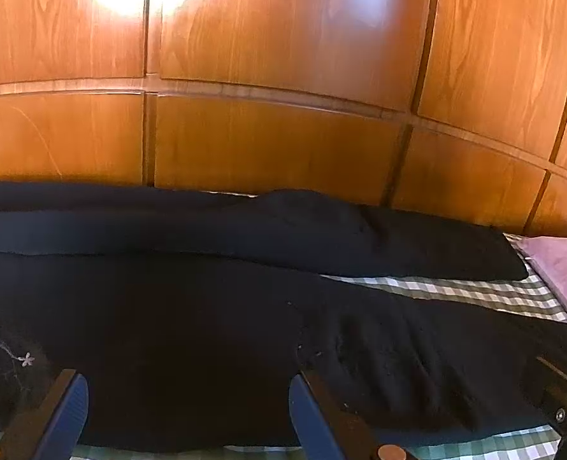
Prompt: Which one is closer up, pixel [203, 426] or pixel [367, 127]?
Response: Pixel [203, 426]

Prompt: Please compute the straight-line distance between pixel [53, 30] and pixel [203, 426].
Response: 493 millimeters

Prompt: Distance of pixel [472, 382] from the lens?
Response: 304 millimeters

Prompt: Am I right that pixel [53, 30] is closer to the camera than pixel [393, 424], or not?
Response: No

